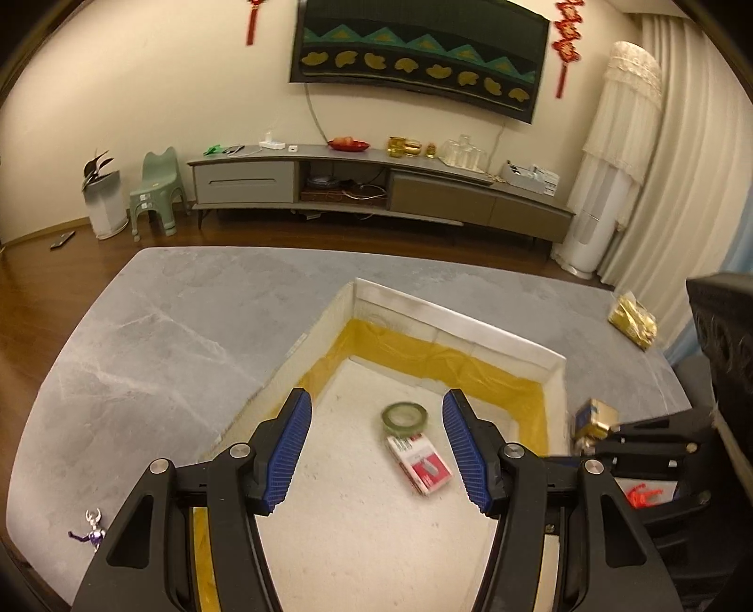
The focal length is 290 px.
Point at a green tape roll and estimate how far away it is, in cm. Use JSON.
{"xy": [404, 419], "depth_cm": 28.6}
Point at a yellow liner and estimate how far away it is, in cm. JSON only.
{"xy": [385, 347], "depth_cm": 31.7}
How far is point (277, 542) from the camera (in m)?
0.189
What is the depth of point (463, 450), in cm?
9.2
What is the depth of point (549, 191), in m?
1.578
